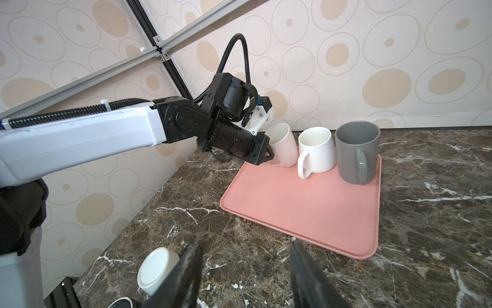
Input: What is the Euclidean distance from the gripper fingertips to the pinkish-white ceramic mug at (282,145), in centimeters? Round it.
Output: 39 cm
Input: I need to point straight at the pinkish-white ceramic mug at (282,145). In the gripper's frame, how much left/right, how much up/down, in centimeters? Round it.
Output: Right by 10 cm, down by 11 cm
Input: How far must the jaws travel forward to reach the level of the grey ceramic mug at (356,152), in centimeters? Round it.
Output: 24 cm
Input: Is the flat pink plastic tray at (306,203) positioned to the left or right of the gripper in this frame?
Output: Right
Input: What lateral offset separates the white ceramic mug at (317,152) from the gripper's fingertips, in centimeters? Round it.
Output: Right by 18 cm
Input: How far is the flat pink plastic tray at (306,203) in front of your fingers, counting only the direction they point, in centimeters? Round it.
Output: 25 cm
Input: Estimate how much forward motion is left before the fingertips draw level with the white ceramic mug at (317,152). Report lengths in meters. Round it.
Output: 0.31 m
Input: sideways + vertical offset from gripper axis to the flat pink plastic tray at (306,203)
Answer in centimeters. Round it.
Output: Right by 15 cm, down by 20 cm
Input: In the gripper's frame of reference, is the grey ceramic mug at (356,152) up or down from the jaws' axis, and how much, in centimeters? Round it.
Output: Down by 7 cm
